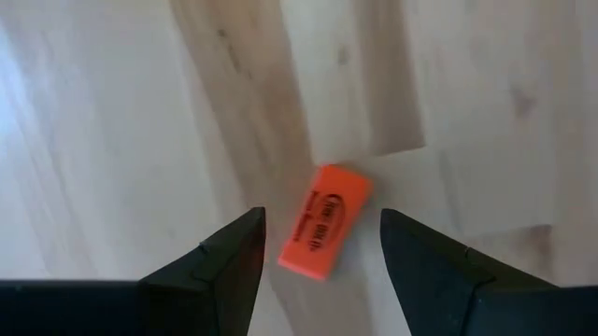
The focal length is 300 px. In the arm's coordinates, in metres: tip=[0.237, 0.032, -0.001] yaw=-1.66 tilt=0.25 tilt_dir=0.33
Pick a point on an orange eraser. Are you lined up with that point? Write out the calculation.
Orange eraser: at (325, 222)
Going straight down, the gripper lands at: (329, 216)
Error right in the picture: about -0.002 m
Error up in the picture: about -0.003 m
Picture right, in the arm's axes = (cos(yaw), sin(yaw)) = (cos(-1.66), sin(-1.66)) = (-0.089, -0.996)
Picture up, in the arm's axes = (-sin(yaw), cos(yaw)) = (0.996, -0.089)
Move = error right * picture right + error up * picture up = -0.002 * (-0.089, -0.996) + (-0.003) * (0.996, -0.089) = (-0.003, 0.002) m
Goal = tip + move = (0.237, 0.032) + (-0.003, 0.002) = (0.234, 0.034) m
Distance to move = sqrt((-0.003)^2 + 0.002^2) = 0.004 m
Lined up (within 0.02 m)? 0.004 < 0.02, so yes
